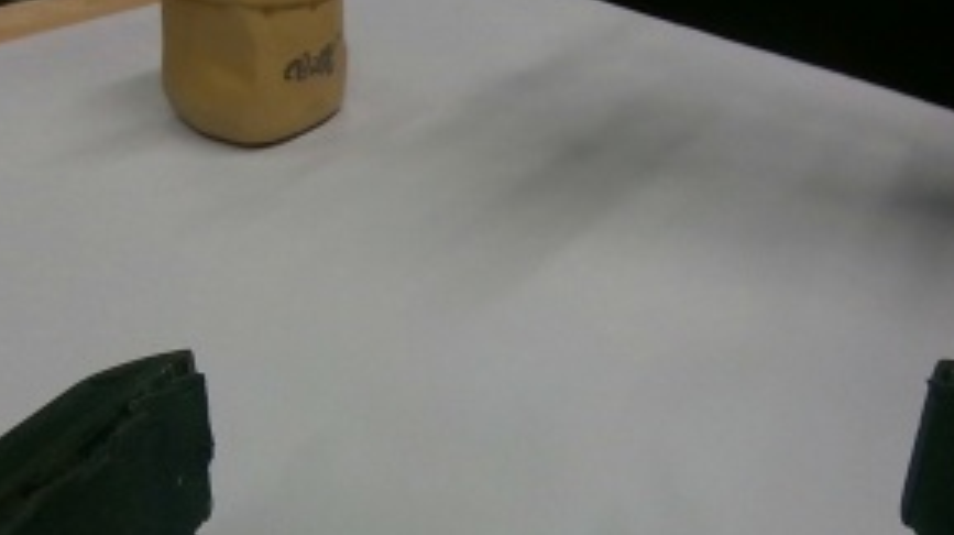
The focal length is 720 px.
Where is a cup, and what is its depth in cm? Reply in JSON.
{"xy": [252, 51], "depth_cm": 28.9}
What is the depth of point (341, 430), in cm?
20.9
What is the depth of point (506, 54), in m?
0.434
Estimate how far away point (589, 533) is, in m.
0.194
